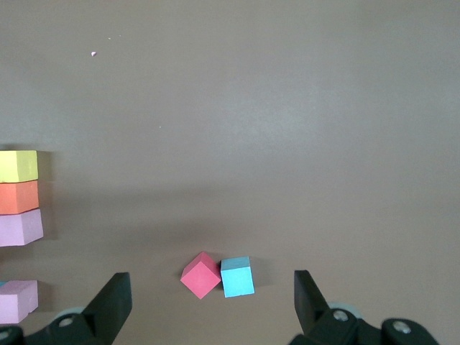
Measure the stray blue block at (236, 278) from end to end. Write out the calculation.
True size: about 7.5 cm
Opposite edges: (233, 258), (240, 295)
Apparent size = sqrt((240 - 233)^2 + (295 - 258)^2) = 38 px
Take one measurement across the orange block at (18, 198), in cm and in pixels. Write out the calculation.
True size: about 5.9 cm
Opposite edges: (17, 183), (19, 212)
Apparent size = sqrt((19 - 17)^2 + (212 - 183)^2) = 29 px
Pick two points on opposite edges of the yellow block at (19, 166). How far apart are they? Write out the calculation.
True size: about 6.1 cm
Opposite edges: (19, 151), (19, 182)
Apparent size = 182 - 151 = 31 px
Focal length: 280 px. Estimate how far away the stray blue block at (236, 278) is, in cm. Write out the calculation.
Depth = focal length * true size / apparent size = 280 * 7.5 / 38 = 55.3 cm
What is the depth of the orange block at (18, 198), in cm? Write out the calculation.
Depth = focal length * true size / apparent size = 280 * 5.9 / 29 = 57.0 cm
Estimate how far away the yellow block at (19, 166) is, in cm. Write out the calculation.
Depth = focal length * true size / apparent size = 280 * 6.1 / 31 = 55.1 cm
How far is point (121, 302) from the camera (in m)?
0.136
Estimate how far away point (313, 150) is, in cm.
60.4
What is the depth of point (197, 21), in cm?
57.5
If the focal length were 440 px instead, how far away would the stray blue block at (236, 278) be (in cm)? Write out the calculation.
Depth = focal length * true size / apparent size = 440 * 7.5 / 38 = 86.8 cm
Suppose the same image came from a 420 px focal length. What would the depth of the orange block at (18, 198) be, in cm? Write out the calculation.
Depth = focal length * true size / apparent size = 420 * 5.9 / 29 = 85.4 cm
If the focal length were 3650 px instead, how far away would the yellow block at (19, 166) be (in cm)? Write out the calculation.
Depth = focal length * true size / apparent size = 3650 * 6.1 / 31 = 718.2 cm
